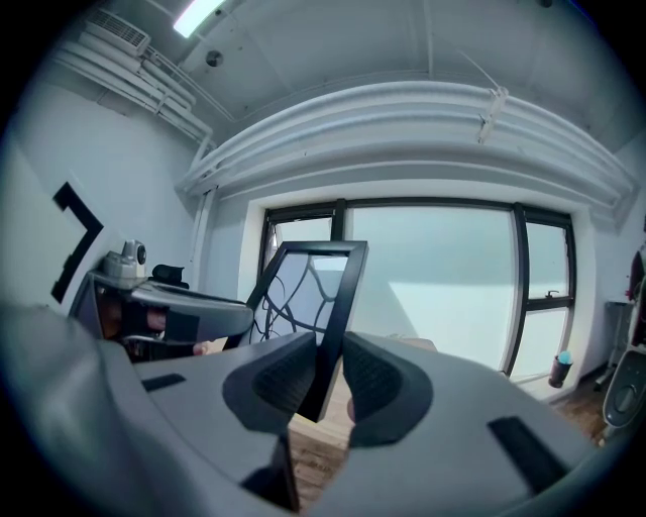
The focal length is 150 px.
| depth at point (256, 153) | 1.06 meters |
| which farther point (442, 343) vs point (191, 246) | Point (191, 246) |
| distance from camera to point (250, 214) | 1.53 meters |
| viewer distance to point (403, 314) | 1.16 meters |
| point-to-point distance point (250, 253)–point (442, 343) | 2.03 meters |
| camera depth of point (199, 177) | 1.39 meters |
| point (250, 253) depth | 1.55 meters |
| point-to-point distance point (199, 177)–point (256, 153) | 1.02 meters |
